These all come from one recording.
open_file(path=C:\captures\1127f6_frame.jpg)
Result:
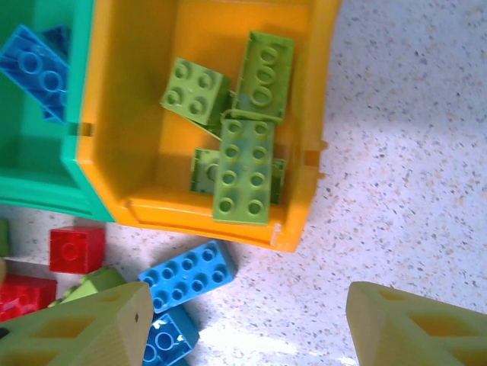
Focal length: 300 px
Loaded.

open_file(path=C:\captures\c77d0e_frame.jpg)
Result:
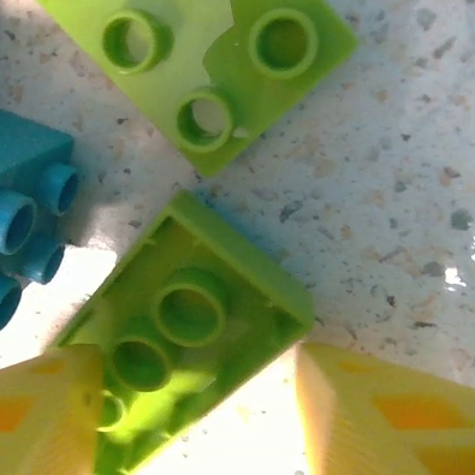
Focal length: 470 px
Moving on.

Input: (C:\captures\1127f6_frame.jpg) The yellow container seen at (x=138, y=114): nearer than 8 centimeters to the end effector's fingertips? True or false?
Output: false
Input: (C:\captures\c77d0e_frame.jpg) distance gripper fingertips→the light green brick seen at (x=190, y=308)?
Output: Distance is 1.6 centimeters.
